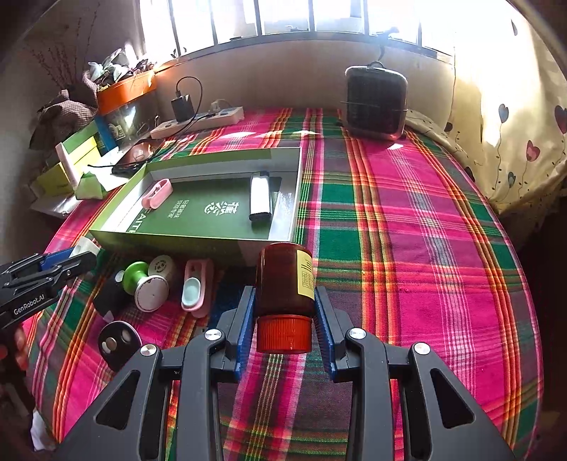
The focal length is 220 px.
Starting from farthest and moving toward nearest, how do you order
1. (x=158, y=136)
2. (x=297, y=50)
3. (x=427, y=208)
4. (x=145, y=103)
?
1. (x=145, y=103)
2. (x=158, y=136)
3. (x=297, y=50)
4. (x=427, y=208)

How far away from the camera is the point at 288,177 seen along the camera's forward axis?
0.260 metres

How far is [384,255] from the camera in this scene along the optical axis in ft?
0.579

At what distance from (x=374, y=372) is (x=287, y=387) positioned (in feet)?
0.271

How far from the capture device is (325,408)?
0.103 metres

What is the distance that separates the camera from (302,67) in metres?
0.436

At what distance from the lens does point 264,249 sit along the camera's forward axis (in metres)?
0.121

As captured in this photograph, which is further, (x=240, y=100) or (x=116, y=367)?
(x=240, y=100)

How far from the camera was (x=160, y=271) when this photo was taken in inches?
6.43

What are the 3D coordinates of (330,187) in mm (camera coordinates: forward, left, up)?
(247, -57, 60)

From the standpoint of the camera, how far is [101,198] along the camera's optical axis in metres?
0.297

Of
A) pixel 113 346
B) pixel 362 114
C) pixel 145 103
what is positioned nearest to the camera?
pixel 113 346

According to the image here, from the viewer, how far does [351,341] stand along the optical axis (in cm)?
7.5

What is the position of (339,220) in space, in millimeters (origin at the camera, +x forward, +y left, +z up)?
(209, -56, 18)

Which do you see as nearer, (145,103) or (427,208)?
(427,208)

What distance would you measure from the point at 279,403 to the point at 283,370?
0.94 inches

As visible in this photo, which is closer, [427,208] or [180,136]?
[427,208]

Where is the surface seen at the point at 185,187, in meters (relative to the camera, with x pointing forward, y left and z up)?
(0.273, 0.132, 0.069)

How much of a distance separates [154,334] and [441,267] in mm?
255

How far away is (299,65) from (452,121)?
1.388ft

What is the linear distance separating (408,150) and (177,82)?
0.691 metres

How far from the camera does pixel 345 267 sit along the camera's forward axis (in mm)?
172

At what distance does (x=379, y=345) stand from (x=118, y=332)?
0.175m
